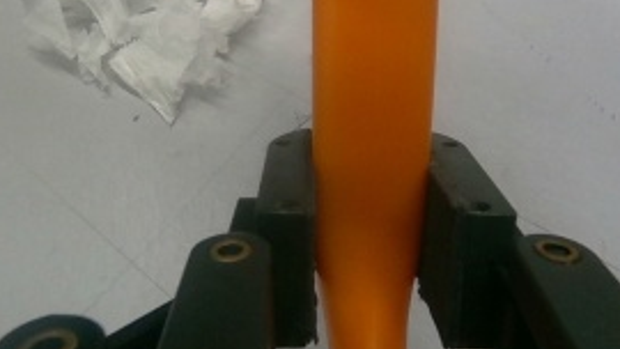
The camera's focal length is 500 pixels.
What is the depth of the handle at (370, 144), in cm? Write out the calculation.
Real span ~ 2.1 cm
Edge pixels: (313, 144), (430, 144)
Span in the image = 430 - 313 = 117 px
Distance from the camera = focal length * real span / span in the image = 500 * 2.1 / 117 = 9.0 cm
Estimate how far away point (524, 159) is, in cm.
18.1
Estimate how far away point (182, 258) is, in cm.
17.8
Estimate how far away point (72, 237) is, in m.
0.189
